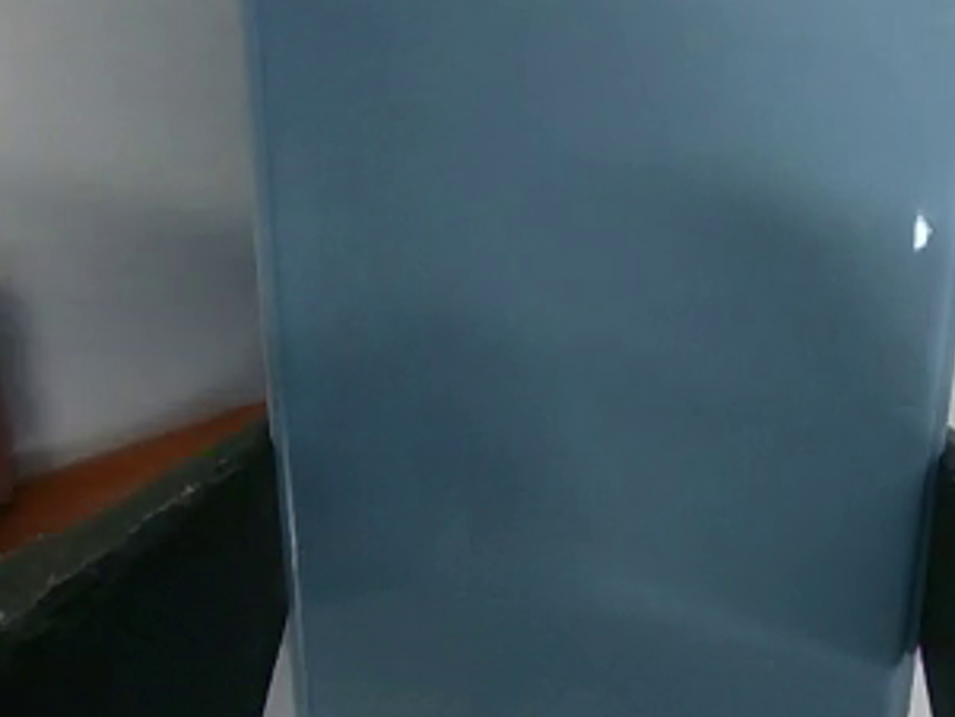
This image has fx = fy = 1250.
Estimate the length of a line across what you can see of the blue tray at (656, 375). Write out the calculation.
Physical span ~ 6.9 cm
Edges: (272, 367), (947, 382)
Span in the image = sqrt((947 - 272)**2 + (382 - 367)**2) = 675 px
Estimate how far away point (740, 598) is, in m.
0.13
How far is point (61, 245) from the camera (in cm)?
18.1
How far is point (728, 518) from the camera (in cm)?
13.0
